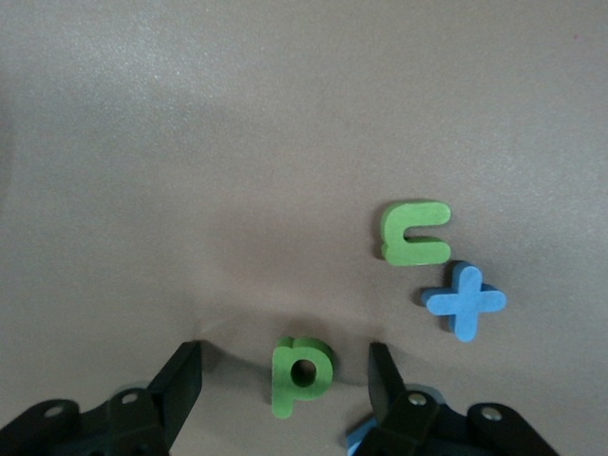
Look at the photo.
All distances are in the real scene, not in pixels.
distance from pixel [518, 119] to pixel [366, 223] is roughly 6.6 cm
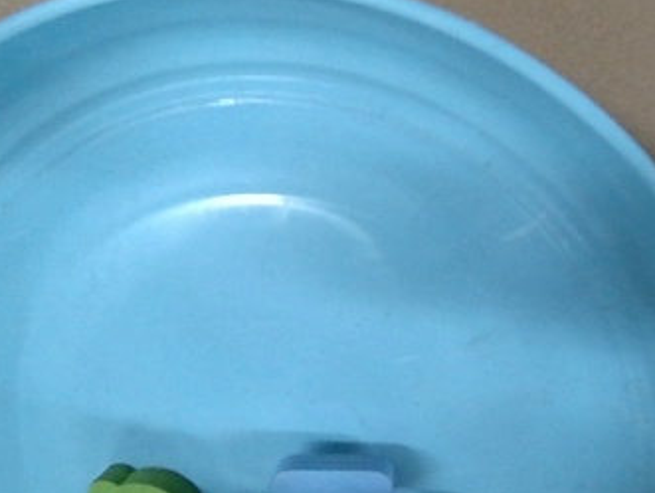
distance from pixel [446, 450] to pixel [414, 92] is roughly 7.5 cm
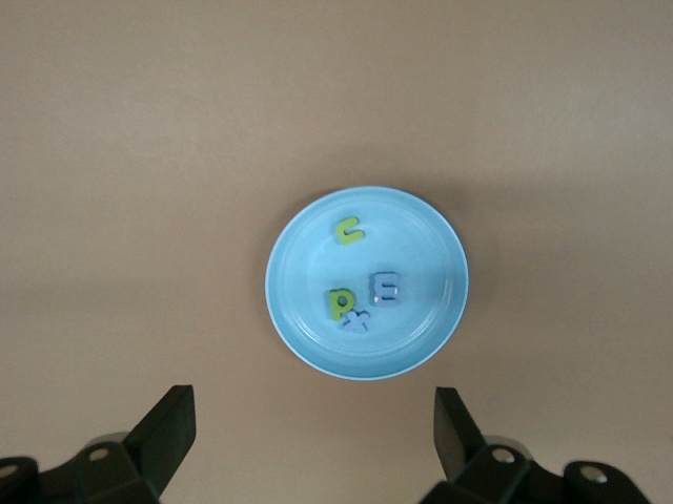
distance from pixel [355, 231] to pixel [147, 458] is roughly 30.8 cm
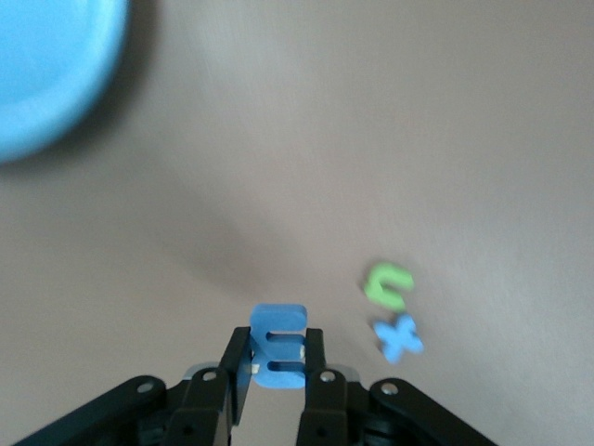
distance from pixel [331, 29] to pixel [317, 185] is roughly 9.0 cm
